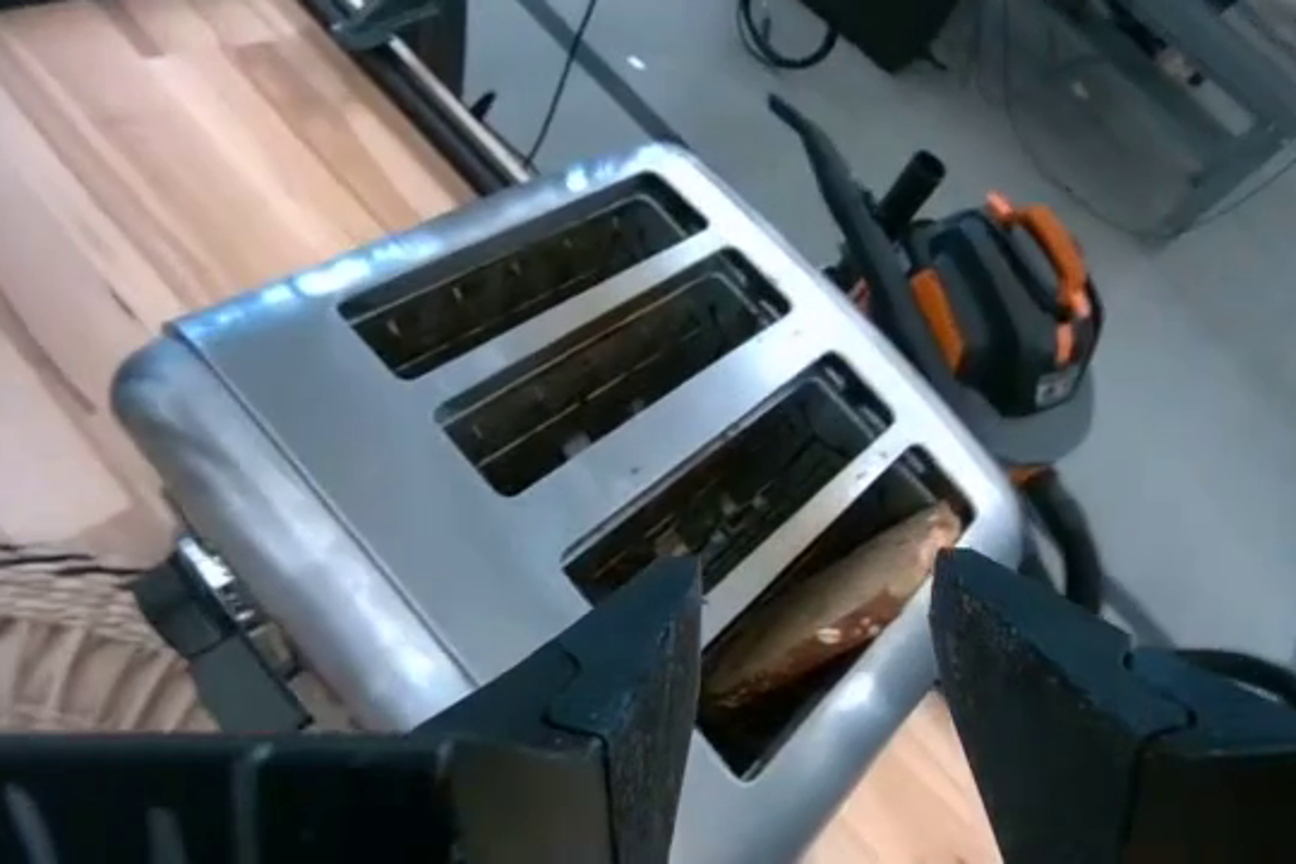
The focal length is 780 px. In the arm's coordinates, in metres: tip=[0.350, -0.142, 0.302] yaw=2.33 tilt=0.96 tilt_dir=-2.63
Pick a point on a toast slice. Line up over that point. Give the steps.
Toast slice: at (836, 603)
Where the gripper would land: (544, 812)
Offset right in the image ~ 0.068 m
Offset up in the image ~ 0.050 m
Image right, in the arm's axes = (cos(yaw), sin(yaw)) = (cos(2.33), sin(2.33)) = (-0.688, 0.725)
Image up, in the arm's axes = (-sin(yaw), cos(yaw)) = (-0.725, -0.688)
Move = offset right * image right + offset up * image up = 0.068 * (-0.688, 0.725) + 0.050 * (-0.725, -0.688) = (-0.083, 0.015) m
Goal = tip + move = (0.350, -0.142) + (-0.083, 0.015) = (0.267, -0.127) m
Distance to move = sqrt((-0.083)**2 + 0.015**2) = 0.084 m
Lined up already (within 0.02 m)? 0.084 >= 0.02, so no
